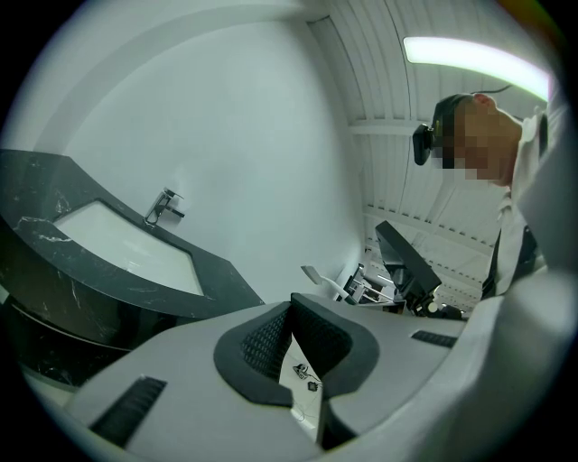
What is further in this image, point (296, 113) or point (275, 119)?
point (296, 113)

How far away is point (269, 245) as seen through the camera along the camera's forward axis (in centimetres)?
101.7

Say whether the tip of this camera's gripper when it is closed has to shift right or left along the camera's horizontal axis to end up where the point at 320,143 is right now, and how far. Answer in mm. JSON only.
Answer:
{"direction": "right", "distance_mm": 245}

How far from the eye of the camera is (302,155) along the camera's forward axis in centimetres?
95.3

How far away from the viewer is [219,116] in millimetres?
491

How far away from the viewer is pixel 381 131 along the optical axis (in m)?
1.112

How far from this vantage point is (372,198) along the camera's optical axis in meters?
2.313

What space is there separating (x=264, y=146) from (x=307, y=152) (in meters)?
0.404

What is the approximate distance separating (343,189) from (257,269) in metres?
1.358

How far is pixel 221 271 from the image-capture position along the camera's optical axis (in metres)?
0.576

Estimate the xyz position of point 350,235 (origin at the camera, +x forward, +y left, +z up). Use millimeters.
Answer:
(2390, -1108, -120)

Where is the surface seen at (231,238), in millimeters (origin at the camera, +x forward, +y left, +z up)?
(774, 351, -55)

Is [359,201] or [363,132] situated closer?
[363,132]

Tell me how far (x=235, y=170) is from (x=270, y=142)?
0.937 feet

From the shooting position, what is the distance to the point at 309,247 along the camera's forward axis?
1.439m

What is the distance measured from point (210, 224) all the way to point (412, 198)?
262.9 centimetres

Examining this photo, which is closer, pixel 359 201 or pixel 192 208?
pixel 192 208

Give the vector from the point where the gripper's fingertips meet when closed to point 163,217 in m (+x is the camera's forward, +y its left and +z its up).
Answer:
(0.373, 0.577, 0.110)

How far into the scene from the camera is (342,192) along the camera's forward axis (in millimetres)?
1614

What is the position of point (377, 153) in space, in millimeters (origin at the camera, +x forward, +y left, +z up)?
(1537, -1175, 1032)

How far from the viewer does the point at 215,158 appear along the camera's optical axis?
0.564 m

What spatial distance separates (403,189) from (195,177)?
251.5 centimetres

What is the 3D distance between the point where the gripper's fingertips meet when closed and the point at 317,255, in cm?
159.5

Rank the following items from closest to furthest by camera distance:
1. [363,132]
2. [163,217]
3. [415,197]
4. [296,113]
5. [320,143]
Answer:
[163,217] < [296,113] < [320,143] < [363,132] < [415,197]

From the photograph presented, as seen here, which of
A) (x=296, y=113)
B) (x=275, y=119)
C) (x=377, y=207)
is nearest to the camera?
(x=275, y=119)

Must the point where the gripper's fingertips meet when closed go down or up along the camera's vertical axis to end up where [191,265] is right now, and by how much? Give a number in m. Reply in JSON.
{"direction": "down", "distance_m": 0.086}

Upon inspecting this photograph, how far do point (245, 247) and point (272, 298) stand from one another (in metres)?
0.699
